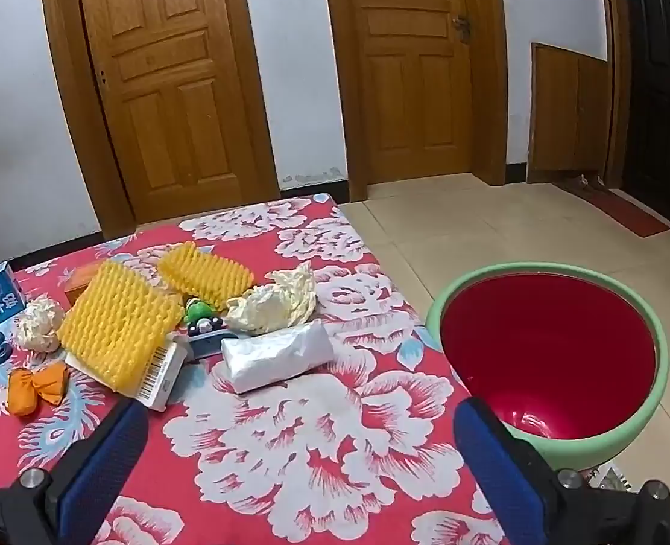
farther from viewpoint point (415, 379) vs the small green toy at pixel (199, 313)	The small green toy at pixel (199, 313)
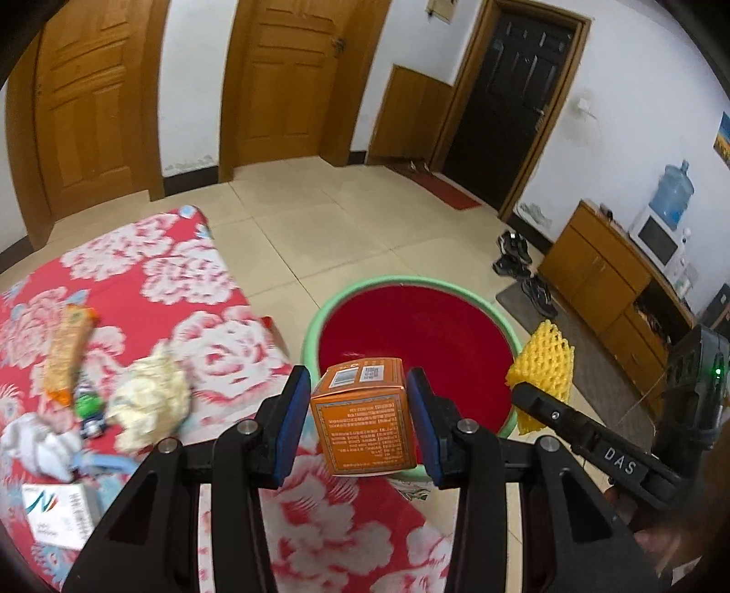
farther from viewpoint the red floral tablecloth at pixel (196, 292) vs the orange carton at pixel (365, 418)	The red floral tablecloth
